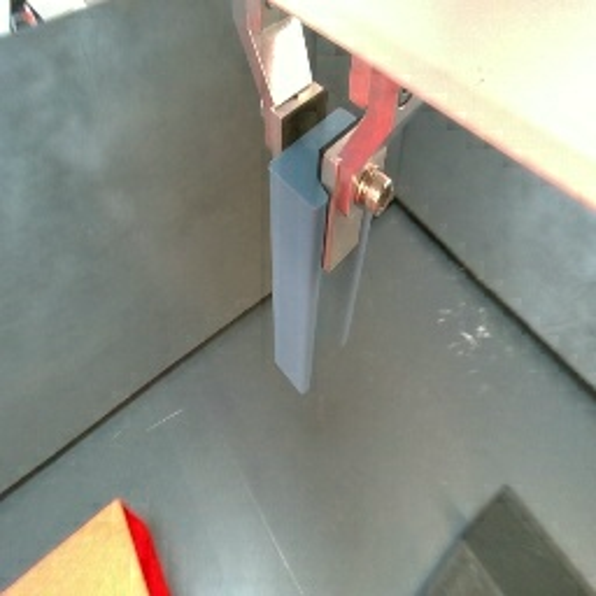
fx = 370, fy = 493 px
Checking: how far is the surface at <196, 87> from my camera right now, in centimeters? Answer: 29.5 centimeters.
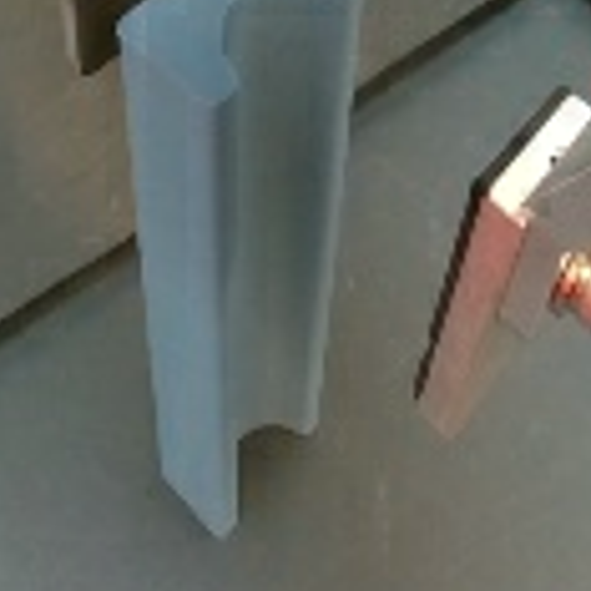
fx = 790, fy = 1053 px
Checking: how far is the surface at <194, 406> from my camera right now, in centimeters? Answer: 16.9 centimeters.
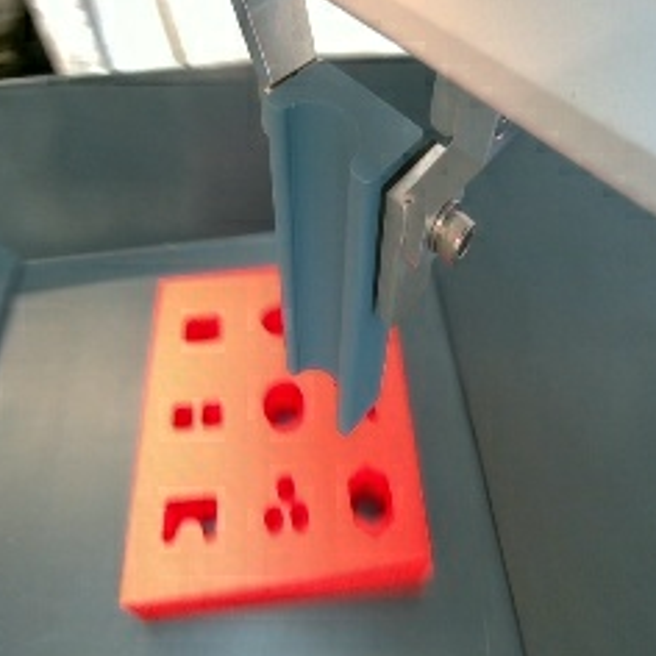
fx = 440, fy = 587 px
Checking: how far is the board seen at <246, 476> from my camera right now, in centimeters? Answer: 35.1 centimeters.
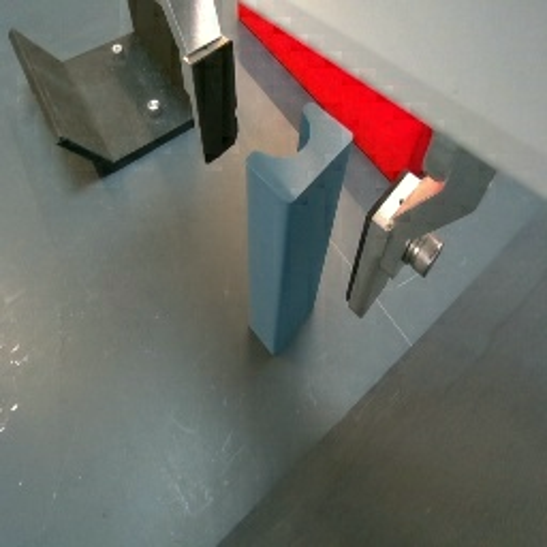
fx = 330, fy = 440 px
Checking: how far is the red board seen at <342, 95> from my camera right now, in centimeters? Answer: 26.8 centimeters.
